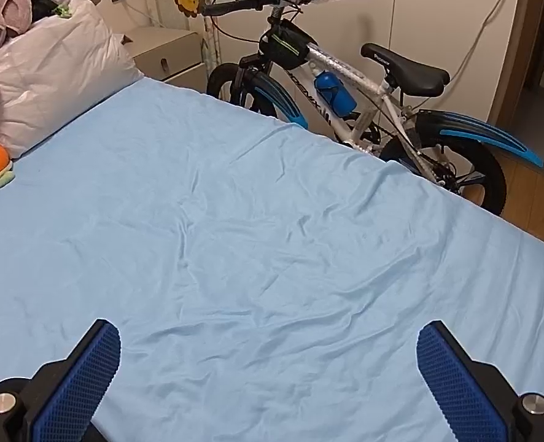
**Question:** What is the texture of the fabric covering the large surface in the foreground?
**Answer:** The fabric is plain, with wrinkles and soft creases across it.

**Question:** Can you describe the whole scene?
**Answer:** A light blue sheet is spread over a wide surface that looks like a bed, with a large pale bag or pillow in the upper left corner. Behind it, a white and black bicycle with blue accents stands near a pale wall or door. Two gripper fingers with dark pads reach in from the bottom corners.

**Question:** For the spot at pixel [247, 274] and the spot at pixel [306, 342], whose distance to the camera is larger?
**Answer:** the spot at pixel [247, 274]

**Question:** Where along the depth axis is the bicycle @ [361, 96], counting from the camera? Answer in m.
**Answer:** about 1.070 m

**Question:** Depth estimate for the spot at pixel [484, 83], please. Answer in m.
**Answer:** about 1.028 m

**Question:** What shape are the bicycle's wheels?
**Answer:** The bicycle's wheels are round.

